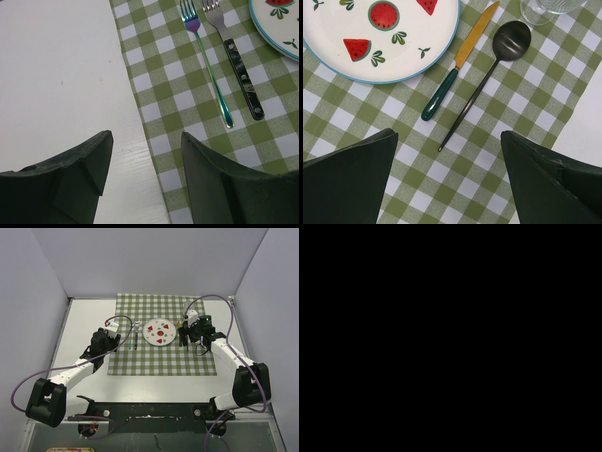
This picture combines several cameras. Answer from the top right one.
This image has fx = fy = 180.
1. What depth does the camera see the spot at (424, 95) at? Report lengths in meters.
Roughly 0.255 meters.
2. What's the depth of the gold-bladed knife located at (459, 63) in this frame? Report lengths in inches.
Maybe 10.0 inches.
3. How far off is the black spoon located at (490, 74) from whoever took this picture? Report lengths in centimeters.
25.6 centimeters or so.
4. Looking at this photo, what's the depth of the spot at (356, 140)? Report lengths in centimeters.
Maybe 24.7 centimeters.
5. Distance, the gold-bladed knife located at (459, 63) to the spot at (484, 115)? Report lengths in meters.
roughly 0.082 meters
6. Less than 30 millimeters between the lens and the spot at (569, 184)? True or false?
false
